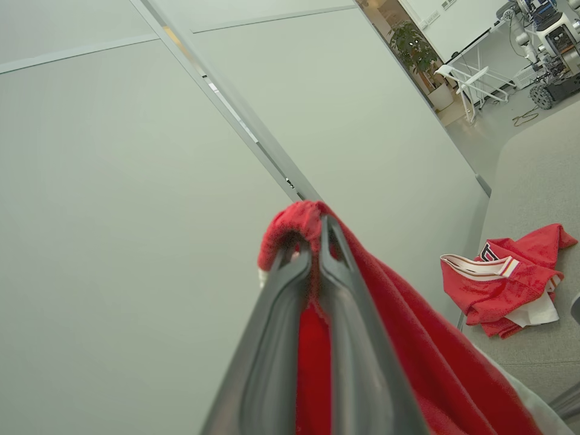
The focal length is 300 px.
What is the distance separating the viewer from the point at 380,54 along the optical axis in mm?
1304

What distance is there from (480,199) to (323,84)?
92.8cm

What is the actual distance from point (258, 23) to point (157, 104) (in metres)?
0.51

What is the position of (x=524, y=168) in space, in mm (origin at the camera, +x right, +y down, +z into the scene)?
(705, -146, 825)

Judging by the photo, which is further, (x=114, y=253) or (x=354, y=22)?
(x=354, y=22)

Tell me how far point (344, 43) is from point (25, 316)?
50.66 inches

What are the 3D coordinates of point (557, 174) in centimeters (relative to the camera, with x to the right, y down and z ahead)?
(67.9, -10.9, 68.6)

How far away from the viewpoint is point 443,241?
1044 millimetres

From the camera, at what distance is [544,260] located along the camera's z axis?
0.46 m

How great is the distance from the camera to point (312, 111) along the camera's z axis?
0.92 meters

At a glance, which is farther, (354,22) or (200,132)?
(354,22)

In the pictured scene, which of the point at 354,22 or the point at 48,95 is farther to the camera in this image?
the point at 354,22

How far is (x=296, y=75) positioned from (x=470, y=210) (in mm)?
932

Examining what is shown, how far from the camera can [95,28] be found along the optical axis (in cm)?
64.7

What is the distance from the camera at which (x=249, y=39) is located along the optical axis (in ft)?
2.88

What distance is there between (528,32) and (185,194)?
2.64 m

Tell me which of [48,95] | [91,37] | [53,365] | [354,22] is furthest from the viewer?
[354,22]

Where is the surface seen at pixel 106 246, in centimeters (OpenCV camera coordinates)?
(-30.4, 4.7, 49.7)

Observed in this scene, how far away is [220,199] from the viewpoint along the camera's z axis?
2.117ft

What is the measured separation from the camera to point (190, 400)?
48.7cm

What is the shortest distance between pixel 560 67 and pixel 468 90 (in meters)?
1.44

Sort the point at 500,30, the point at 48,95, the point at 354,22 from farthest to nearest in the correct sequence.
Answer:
the point at 500,30 → the point at 354,22 → the point at 48,95

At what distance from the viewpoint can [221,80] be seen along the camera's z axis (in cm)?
77.0
